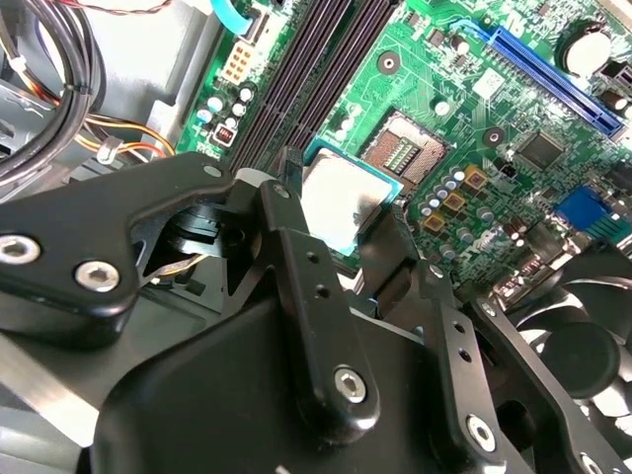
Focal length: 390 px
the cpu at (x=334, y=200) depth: 149 mm
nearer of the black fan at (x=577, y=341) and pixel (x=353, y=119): the black fan at (x=577, y=341)
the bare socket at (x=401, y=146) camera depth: 225 mm
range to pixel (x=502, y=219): 253 mm
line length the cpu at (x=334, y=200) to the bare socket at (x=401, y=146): 95 mm
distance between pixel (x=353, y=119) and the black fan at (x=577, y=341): 160 mm
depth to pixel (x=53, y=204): 71 mm
